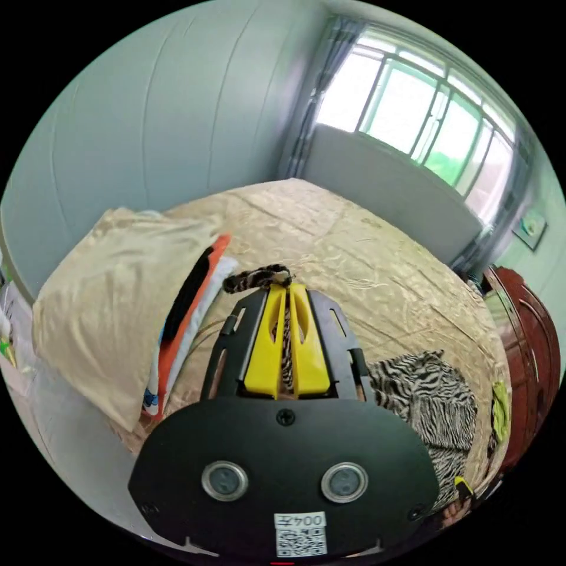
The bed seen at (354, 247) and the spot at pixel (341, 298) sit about 14 inches from each other.
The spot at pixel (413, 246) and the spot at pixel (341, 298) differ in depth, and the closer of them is the spot at pixel (341, 298).
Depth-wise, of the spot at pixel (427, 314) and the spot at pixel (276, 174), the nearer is the spot at pixel (427, 314).
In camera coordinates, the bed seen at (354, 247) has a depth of 29 inches.
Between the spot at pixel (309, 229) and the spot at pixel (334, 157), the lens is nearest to the spot at pixel (309, 229).
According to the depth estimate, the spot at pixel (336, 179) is 76 inches from the camera.
